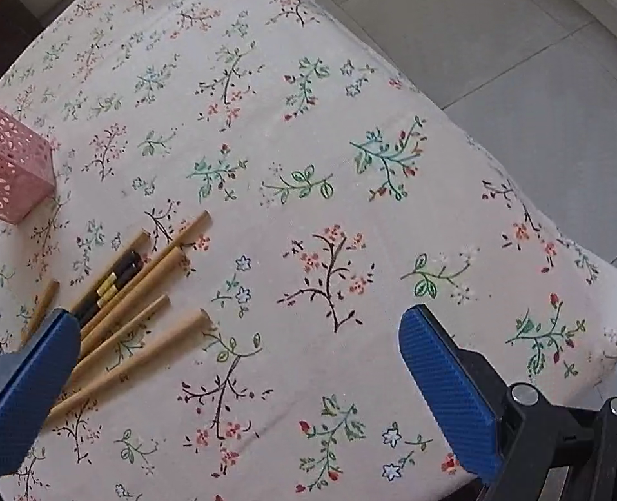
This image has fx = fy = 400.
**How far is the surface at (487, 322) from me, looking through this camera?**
7.1 inches

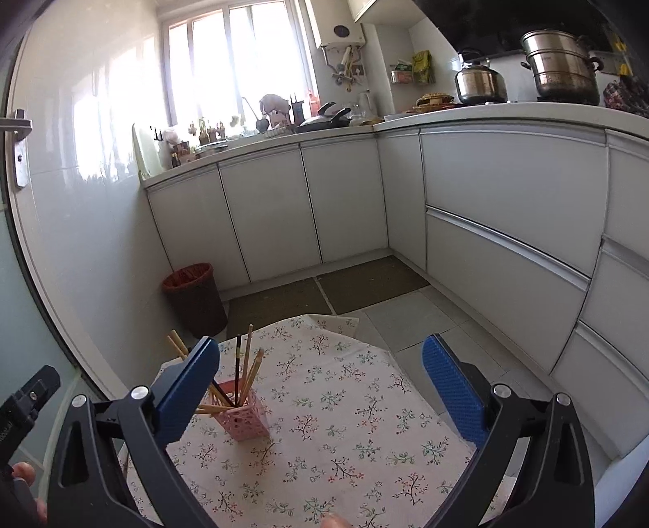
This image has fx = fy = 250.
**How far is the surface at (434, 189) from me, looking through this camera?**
34.8 inches

